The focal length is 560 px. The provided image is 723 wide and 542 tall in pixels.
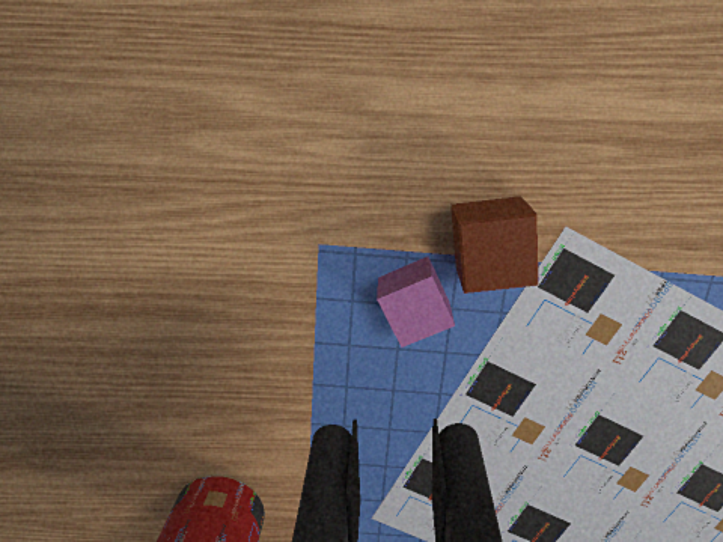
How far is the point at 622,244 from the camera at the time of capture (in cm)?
27.6

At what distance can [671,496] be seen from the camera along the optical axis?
329 mm

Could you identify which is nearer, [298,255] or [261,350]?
[298,255]

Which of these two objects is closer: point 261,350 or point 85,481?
point 261,350

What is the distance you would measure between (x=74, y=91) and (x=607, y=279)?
0.891 feet

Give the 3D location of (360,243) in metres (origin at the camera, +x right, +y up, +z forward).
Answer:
(0.000, 0.014, 0.283)

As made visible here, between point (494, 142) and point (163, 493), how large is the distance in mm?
279

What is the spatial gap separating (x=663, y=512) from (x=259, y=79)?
336 millimetres

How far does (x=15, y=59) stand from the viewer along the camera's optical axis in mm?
260

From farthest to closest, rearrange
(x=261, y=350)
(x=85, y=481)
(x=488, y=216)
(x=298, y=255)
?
1. (x=85, y=481)
2. (x=261, y=350)
3. (x=298, y=255)
4. (x=488, y=216)

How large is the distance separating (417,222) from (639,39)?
0.13m

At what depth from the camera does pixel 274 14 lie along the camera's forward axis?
247mm

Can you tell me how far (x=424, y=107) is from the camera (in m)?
0.26

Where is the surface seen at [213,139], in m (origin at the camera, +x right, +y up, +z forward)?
(-0.069, 0.062, 0.268)

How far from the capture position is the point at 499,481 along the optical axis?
331mm

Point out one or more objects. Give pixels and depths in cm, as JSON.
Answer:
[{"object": "block", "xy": [414, 301], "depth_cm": 26.2}]

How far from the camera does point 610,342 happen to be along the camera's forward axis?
29.5 cm

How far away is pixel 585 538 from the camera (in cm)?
34.4
